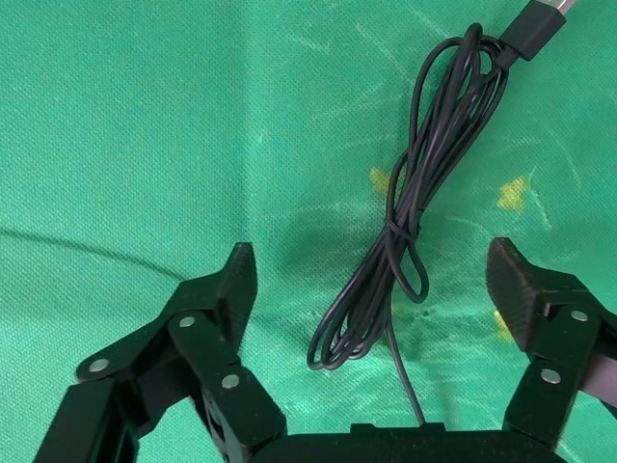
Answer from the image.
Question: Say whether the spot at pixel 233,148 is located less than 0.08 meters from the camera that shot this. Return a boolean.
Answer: False

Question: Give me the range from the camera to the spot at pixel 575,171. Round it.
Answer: 0.17 meters.

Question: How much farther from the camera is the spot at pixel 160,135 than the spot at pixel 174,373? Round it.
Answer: Looks like 0.06 meters.

